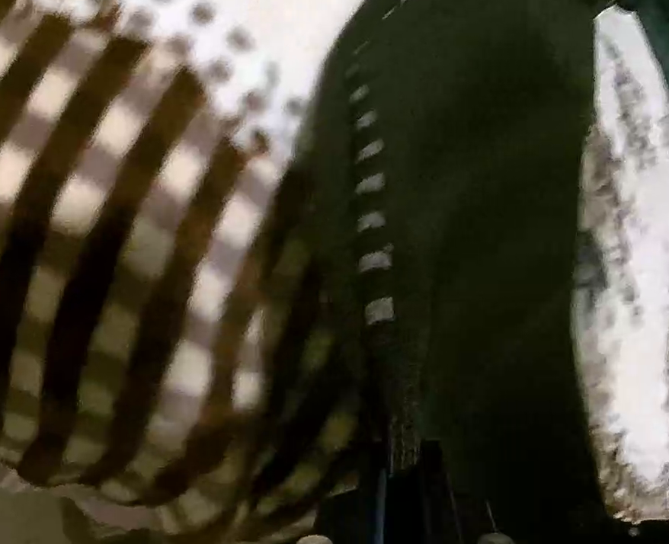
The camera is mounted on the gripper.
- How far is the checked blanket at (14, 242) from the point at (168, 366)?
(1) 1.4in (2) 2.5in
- 2
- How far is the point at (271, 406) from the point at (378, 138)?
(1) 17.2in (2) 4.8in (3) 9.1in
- 2
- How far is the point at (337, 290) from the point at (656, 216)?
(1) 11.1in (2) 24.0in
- 2
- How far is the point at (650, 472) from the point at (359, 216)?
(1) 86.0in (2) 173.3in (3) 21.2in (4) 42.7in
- 3
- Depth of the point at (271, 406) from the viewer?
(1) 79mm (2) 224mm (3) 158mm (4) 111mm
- 3
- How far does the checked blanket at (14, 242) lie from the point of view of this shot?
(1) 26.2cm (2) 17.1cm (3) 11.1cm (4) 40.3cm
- 3
